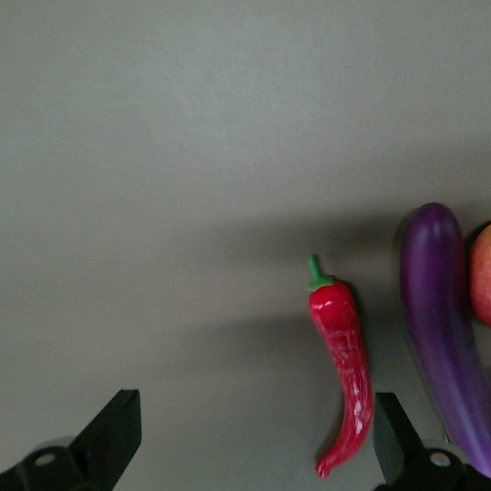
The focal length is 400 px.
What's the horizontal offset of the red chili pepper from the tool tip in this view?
43 millimetres right
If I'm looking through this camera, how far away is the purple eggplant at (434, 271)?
approximately 237 millimetres
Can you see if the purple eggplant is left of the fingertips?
nope
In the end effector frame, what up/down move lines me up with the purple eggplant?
43 millimetres up
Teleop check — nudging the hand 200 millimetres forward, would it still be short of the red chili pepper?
nope
